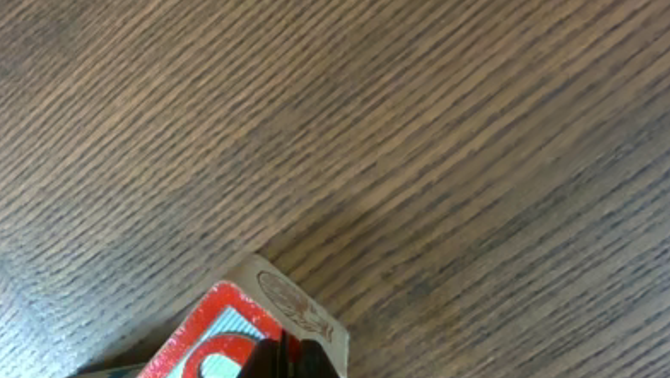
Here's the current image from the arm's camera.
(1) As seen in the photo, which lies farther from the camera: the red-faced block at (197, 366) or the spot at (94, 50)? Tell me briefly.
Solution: the spot at (94, 50)
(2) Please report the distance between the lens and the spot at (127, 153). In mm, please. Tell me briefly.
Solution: 133 mm.
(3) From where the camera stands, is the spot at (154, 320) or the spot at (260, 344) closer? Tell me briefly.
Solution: The spot at (260, 344).
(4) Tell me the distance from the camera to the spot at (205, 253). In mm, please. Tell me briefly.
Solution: It's 132 mm away.
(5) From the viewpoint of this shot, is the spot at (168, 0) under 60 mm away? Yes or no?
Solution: no
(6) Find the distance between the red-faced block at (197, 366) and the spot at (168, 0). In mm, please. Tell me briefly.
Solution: Roughly 86 mm.
